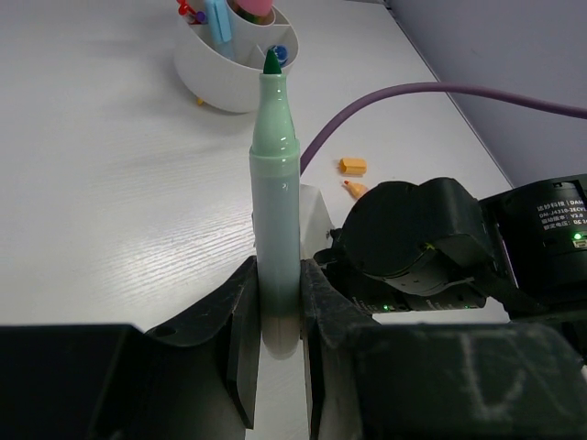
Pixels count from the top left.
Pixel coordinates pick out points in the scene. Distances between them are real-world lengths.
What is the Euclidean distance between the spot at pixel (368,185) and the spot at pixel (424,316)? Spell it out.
Twenty centimetres.
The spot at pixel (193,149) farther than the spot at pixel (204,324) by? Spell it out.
Thirty-five centimetres.
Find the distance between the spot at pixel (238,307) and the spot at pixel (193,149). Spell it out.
Thirty-eight centimetres.
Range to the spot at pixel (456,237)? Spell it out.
Eighteen centimetres.
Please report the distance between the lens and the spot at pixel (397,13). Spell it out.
Eighty-nine centimetres.
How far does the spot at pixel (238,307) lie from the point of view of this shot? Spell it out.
Nine centimetres.
